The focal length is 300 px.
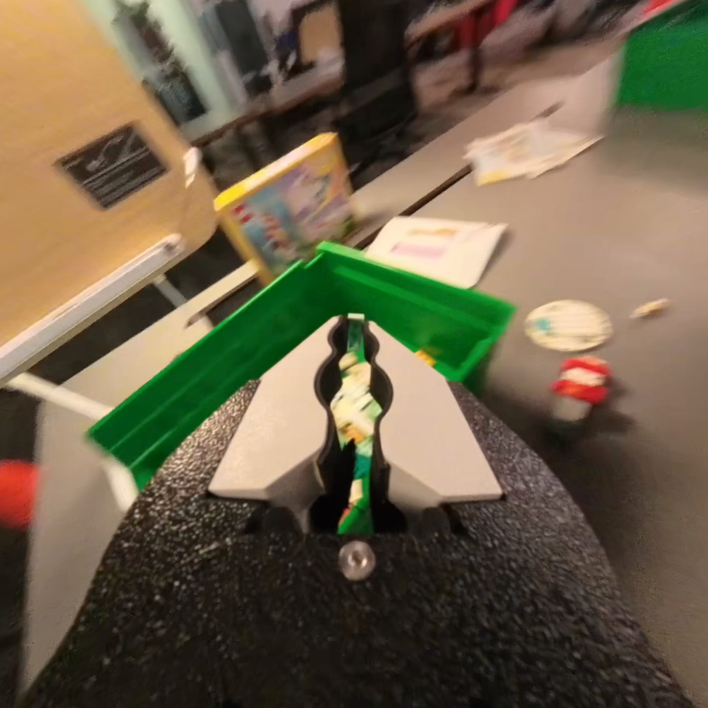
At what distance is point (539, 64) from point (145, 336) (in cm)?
440.9

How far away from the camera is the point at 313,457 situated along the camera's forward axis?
0.071m

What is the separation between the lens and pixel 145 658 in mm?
40

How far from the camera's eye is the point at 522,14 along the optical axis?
4.432 m

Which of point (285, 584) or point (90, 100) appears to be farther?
point (90, 100)

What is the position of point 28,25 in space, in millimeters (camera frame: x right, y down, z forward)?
(-225, -226, 205)

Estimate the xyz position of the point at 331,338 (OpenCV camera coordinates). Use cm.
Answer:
(-0.9, -0.6, 11.7)

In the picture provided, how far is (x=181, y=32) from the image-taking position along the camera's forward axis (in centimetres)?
447.7

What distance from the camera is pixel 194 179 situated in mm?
279

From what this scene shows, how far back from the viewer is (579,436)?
0.235m

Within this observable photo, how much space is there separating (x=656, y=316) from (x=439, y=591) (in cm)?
36.2

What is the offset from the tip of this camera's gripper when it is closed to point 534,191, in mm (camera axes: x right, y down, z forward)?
(273, -231, 298)

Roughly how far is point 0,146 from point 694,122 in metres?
0.821

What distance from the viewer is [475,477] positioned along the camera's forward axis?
67 millimetres

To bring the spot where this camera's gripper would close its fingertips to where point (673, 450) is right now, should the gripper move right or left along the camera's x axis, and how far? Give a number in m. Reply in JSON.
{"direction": "right", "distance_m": 0.229}

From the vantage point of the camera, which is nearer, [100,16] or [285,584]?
[285,584]

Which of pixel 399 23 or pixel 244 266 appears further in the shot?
pixel 399 23

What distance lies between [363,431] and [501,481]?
0.217 meters

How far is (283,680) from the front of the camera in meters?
0.038

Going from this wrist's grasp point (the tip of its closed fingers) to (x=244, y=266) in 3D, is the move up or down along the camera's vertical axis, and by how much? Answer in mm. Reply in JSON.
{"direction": "up", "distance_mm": 147}

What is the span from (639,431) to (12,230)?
0.491 meters

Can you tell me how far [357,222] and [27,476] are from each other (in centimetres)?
133.5

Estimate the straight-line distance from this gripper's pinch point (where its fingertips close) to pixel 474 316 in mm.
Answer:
125

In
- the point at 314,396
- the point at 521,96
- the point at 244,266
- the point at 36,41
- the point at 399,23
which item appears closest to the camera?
the point at 314,396

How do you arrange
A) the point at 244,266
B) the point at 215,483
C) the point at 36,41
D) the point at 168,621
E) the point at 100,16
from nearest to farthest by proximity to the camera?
the point at 168,621, the point at 215,483, the point at 36,41, the point at 244,266, the point at 100,16

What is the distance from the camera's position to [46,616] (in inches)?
10.37

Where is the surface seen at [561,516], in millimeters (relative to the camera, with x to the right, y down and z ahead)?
(42, 33, 60)
